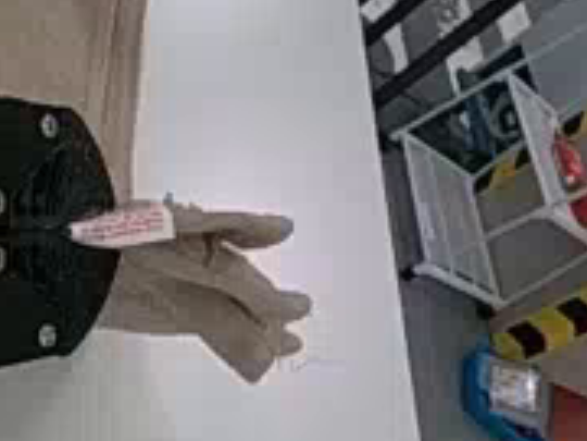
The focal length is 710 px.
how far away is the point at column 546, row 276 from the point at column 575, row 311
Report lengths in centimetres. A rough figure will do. 15 cm.
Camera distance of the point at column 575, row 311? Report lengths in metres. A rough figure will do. 2.10 m.
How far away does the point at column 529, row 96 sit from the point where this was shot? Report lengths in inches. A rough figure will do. 85 in.
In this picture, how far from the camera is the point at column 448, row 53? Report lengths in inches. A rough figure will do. 89 in.
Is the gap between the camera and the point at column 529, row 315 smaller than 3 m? Yep.
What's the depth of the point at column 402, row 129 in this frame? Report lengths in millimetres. 2373 mm.
